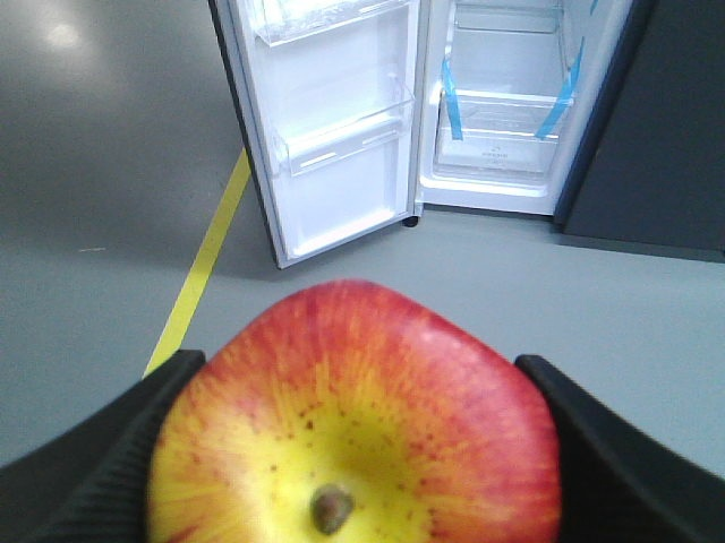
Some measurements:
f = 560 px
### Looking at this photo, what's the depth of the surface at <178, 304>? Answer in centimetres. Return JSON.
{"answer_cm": 139.2}

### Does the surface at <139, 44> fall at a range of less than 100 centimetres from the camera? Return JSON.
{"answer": false}

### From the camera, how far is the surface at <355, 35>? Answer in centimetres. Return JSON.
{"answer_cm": 98.8}

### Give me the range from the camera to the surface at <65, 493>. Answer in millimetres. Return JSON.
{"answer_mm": 70}

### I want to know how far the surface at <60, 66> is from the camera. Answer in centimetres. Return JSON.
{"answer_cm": 206.9}

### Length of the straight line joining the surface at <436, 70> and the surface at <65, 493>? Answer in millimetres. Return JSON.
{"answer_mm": 1257}

